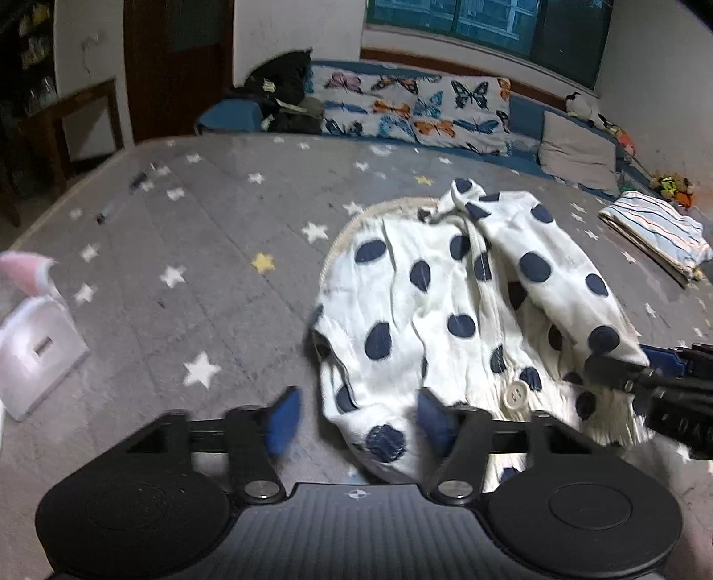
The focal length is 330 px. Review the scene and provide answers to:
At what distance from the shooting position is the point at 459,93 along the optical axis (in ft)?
4.885

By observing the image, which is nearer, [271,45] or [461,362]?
[461,362]

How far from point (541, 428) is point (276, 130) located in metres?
1.518

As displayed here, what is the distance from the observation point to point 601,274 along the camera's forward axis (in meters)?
0.316

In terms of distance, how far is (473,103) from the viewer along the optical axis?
4.953ft

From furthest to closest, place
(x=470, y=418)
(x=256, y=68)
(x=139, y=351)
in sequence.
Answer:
(x=256, y=68) → (x=139, y=351) → (x=470, y=418)

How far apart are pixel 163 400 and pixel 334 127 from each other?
1623mm

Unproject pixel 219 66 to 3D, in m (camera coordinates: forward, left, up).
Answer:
(1.572, 0.909, 1.603)

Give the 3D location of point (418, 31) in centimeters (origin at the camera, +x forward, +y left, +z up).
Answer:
(176.8, -43.1, 207.3)

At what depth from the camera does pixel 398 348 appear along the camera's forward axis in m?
0.179

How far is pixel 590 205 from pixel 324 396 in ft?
1.933

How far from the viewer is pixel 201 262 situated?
25.3 centimetres

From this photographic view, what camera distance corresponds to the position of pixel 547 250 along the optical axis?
183mm

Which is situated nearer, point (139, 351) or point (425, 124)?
point (139, 351)

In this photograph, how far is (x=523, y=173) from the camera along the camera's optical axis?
503 millimetres

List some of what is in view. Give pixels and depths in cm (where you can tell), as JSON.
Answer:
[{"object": "grey star-print tablecloth", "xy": [200, 250], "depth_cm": 26.3}, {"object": "white button", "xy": [517, 395], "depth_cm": 17.0}, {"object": "pink-and-white box", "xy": [36, 334]}]

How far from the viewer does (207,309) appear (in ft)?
0.719

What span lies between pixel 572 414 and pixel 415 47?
8.492ft
